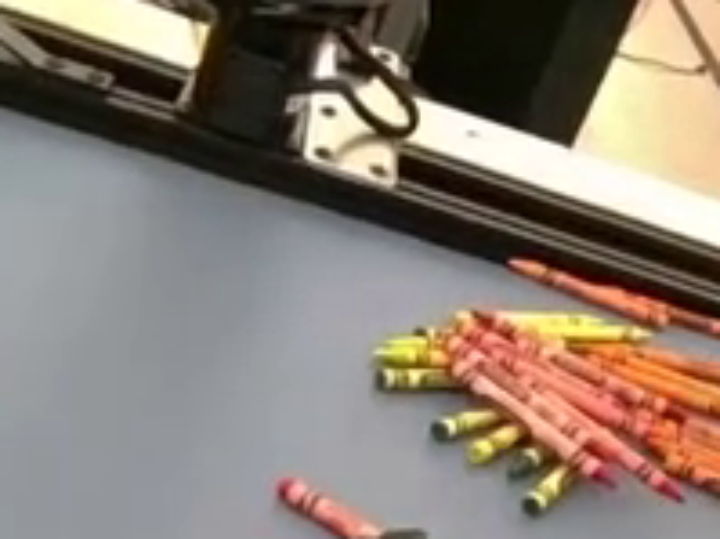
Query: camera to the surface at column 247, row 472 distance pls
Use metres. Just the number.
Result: 0.434
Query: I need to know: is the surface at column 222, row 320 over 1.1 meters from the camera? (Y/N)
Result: N.
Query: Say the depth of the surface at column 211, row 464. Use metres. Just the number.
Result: 0.432
